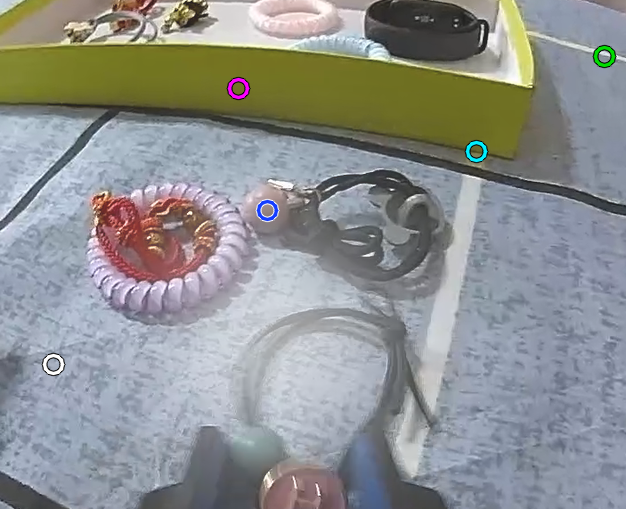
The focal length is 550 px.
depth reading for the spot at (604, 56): 29.5 cm.
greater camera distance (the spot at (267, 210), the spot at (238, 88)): The spot at (238, 88).
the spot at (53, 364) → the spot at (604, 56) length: 33.8 cm.
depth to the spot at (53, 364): 13.8 cm.
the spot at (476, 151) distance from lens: 21.1 cm.
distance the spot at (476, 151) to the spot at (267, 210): 9.4 cm.
